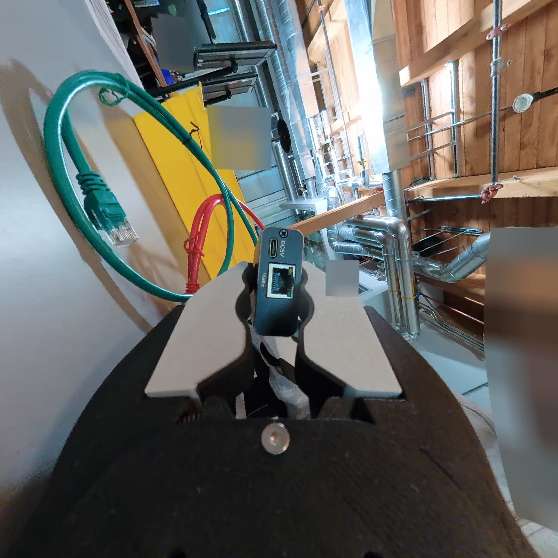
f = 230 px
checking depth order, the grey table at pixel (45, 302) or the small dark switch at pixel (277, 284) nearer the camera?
the grey table

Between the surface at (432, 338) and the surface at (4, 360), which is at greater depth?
the surface at (432, 338)

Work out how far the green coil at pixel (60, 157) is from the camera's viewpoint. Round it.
about 11 cm

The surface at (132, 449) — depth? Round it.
about 5 cm

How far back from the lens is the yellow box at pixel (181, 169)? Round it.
about 34 cm

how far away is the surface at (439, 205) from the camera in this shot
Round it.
about 311 cm

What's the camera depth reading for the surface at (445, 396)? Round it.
about 6 cm

